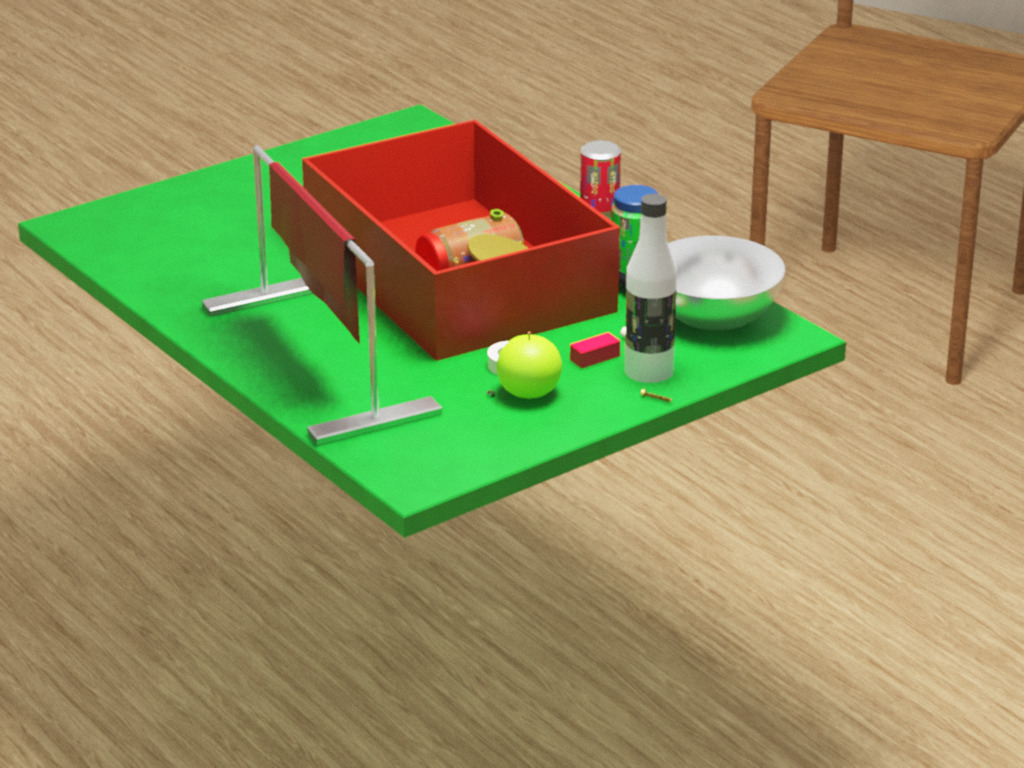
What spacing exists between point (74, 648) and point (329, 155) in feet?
2.937

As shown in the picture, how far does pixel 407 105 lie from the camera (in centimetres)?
545.7

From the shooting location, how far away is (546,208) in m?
3.292

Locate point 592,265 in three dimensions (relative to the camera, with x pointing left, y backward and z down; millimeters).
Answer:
(-101, -3144, -148)

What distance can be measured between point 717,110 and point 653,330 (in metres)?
2.496

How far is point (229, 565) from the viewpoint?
12.843ft

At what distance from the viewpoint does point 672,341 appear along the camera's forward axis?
3.032m

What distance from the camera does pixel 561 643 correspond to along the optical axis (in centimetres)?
373.4

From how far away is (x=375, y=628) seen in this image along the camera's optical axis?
3.768 m

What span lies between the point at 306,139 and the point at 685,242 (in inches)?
27.74

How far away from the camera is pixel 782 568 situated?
12.810 feet

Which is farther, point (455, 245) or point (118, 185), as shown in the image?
point (118, 185)

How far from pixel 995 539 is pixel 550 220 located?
1.089 m

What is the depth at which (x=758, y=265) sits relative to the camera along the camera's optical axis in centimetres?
320.9

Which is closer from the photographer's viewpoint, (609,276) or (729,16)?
(609,276)

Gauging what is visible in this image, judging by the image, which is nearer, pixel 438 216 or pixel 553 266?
pixel 553 266

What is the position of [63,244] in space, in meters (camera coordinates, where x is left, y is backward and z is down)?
(0.600, -3.368, -0.187)
